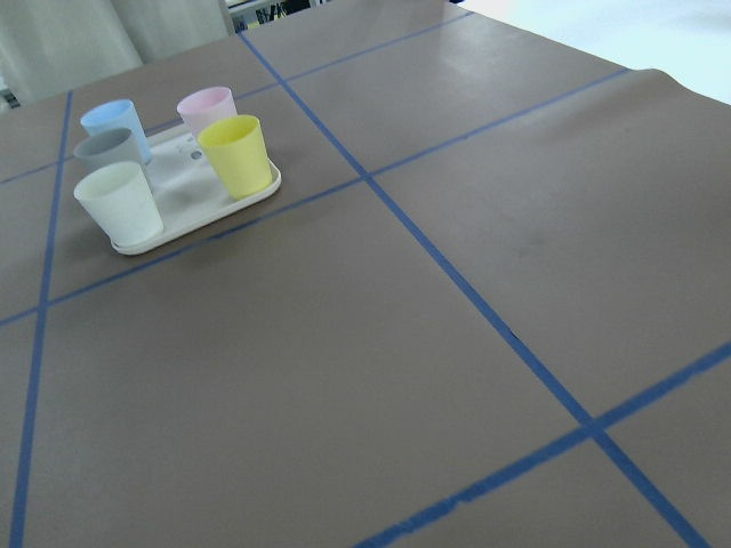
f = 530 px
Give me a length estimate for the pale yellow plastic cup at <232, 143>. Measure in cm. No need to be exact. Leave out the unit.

10

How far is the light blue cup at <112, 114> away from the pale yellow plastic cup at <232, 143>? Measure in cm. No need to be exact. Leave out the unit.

29

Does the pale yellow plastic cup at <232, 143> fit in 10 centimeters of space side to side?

yes

